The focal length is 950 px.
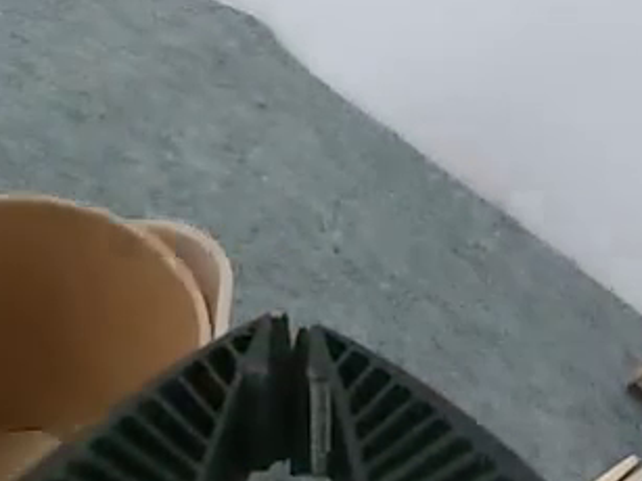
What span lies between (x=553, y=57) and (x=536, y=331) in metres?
0.147

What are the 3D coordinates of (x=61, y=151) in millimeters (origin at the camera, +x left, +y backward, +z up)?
(127, -466, 44)

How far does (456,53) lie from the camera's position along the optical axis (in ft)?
1.750

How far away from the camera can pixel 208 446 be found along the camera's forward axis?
0.106 metres

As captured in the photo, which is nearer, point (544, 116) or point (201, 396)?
point (201, 396)

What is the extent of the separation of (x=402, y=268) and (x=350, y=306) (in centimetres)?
4.2

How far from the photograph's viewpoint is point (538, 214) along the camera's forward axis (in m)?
0.554

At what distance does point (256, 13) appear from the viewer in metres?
0.603

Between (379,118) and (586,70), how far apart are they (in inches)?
5.34

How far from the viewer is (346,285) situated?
464 millimetres

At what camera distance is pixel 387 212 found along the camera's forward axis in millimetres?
507

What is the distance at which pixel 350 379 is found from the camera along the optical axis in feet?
0.399

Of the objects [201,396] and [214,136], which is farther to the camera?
[214,136]

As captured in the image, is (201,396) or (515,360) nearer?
(201,396)

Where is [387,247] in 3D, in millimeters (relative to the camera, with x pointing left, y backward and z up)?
(-34, -490, -4)

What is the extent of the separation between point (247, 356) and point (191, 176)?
36.7 centimetres

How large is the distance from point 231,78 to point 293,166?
73 mm

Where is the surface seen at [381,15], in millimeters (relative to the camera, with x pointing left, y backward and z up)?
(-36, -549, 132)

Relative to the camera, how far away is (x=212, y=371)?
11.8 centimetres

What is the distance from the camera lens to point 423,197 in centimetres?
52.4
